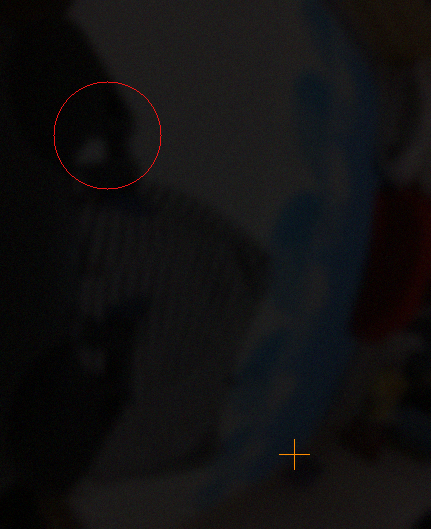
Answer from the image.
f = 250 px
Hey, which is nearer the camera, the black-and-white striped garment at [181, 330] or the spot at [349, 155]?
the black-and-white striped garment at [181, 330]
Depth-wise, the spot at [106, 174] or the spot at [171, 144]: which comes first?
the spot at [106, 174]
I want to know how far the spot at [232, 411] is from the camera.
51.5 cm
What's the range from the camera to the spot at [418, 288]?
63.2 cm
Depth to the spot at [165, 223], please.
25.7 cm
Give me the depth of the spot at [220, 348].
31.2 cm
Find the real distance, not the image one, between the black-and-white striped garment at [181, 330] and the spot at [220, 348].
6.4 cm
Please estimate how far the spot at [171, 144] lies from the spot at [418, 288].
89.3 cm
